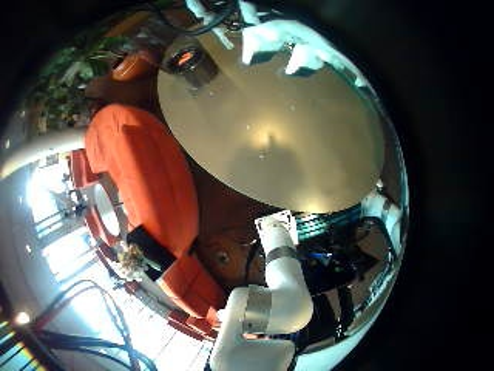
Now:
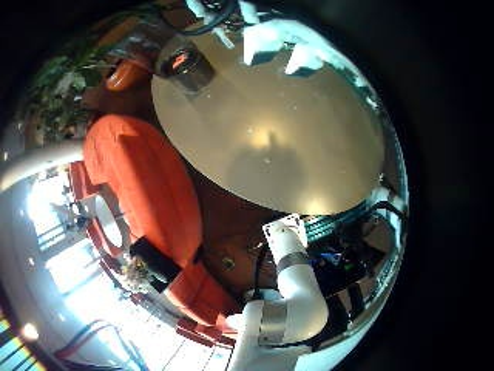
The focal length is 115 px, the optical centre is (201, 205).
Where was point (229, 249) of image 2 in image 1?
[223, 244]
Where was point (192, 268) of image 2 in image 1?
[186, 259]
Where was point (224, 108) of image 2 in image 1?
[226, 106]
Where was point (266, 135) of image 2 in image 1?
[265, 134]
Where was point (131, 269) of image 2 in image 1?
[127, 257]
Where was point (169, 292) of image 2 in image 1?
[162, 281]
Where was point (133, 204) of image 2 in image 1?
[132, 193]
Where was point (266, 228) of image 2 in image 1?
[258, 221]
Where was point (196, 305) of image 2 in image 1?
[189, 296]
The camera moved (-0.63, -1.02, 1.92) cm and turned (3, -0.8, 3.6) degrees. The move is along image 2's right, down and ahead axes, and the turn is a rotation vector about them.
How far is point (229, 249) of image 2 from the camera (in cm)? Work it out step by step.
Same point in image 1: (223, 244)
Lens distortion: small
Corrected for the turn = (223, 244) rotated by (-3, 0.8, -3.6) degrees = (228, 249)
Disparity in x = 228 − 229 = -1 px, too small to triangulate
Depth by eye ≈ 124.1 cm
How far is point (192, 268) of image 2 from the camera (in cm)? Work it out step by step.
Same point in image 1: (186, 259)
Lens distortion: small
Corrected for the turn = (186, 259) rotated by (-3, 0.8, -3.6) degrees = (191, 267)
Disparity in x = 191 − 192 = -1 px, too small to triangulate
Depth by eye ≈ 125.8 cm
